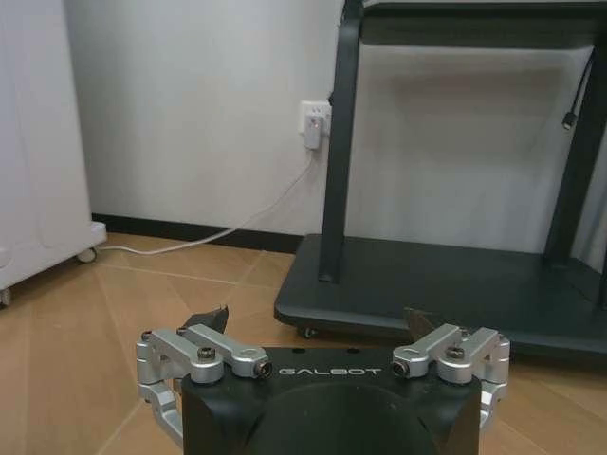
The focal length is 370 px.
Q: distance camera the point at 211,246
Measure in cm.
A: around 112.6 cm
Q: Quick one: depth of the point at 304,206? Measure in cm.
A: around 106.7 cm
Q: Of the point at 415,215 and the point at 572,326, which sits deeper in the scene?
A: the point at 415,215
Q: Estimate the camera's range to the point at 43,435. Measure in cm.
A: around 48.6 cm
